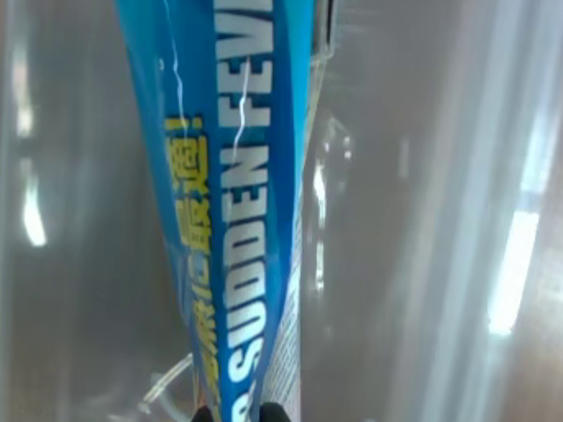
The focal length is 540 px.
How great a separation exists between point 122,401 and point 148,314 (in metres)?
0.05

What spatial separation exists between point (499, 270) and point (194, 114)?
0.18 metres

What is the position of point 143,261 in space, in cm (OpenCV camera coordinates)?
(-6.4, 2.3, 23.9)

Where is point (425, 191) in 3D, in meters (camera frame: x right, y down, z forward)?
(0.056, -0.007, 0.219)

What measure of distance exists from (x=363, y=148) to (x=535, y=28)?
0.07m

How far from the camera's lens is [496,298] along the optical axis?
0.714 ft

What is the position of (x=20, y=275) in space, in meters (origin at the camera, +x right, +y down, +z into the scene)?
(-0.129, 0.032, 0.250)

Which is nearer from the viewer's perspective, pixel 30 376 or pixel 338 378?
pixel 338 378

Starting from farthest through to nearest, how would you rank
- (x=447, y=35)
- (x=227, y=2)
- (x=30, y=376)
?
(x=30, y=376)
(x=447, y=35)
(x=227, y=2)

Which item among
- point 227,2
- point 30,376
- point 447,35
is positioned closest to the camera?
point 227,2

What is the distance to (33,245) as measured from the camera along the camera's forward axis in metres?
0.25

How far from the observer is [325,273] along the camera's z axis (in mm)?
227

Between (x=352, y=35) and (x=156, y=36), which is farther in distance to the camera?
(x=352, y=35)

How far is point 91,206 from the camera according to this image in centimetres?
24.1

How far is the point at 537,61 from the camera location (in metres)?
0.21

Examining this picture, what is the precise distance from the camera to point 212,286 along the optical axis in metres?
0.07

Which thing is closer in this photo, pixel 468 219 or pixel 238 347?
pixel 238 347

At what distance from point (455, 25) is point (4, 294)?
0.775 feet

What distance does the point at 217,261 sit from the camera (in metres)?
0.07

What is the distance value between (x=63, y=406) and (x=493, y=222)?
216 mm

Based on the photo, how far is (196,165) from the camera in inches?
2.57

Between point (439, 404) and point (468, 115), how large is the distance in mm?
117

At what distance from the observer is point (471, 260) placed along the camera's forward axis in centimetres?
21.8
